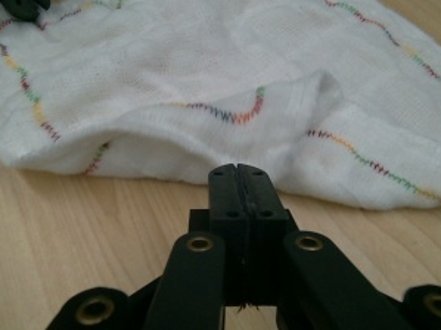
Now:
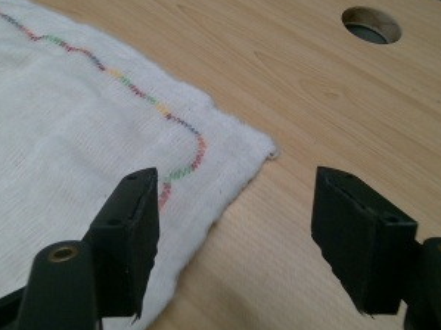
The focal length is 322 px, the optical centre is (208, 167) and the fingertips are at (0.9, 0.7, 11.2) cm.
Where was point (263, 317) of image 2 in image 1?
out of view
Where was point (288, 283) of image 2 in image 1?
out of view
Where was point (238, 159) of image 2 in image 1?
out of view
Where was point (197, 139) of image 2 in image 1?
out of view
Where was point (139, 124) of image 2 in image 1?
[439, 103]
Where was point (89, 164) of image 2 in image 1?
[399, 127]
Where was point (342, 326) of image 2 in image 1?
out of view
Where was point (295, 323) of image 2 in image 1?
out of view
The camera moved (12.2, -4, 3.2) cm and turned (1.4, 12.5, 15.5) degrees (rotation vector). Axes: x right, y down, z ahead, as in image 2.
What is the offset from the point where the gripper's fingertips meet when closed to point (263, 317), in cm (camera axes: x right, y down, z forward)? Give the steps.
In image 1: out of view, so can't triangulate
Estimated depth ≈ 13.9 cm
Right of the camera = (x - centre x) * depth / focal length = (263 - 208) * 13.9 / 322 = 2.4 cm
Down from the camera = (y - centre y) * depth / focal length = (317 - 167) * 13.9 / 322 = 6.5 cm
From the fingertips = (right, down, depth) - fingertips = (2.4, 6.5, 13.9) - (0.9, 0.7, 11.2) = (1.5, 5.8, 2.7) cm
Between the fingers? no
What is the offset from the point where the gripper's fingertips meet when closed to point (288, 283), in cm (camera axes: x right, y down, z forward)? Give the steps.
In image 1: out of view, so can't triangulate
Estimated depth ≈ 14.8 cm
Right of the camera = (x - centre x) * depth / focal length = (288 - 208) * 14.8 / 322 = 3.7 cm
Down from the camera = (y - centre y) * depth / focal length = (283 - 167) * 14.8 / 322 = 5.3 cm
From the fingertips = (right, down, depth) - fingertips = (3.7, 5.3, 14.8) - (0.9, 0.7, 11.2) = (2.8, 4.6, 3.6) cm
Between the fingers? no
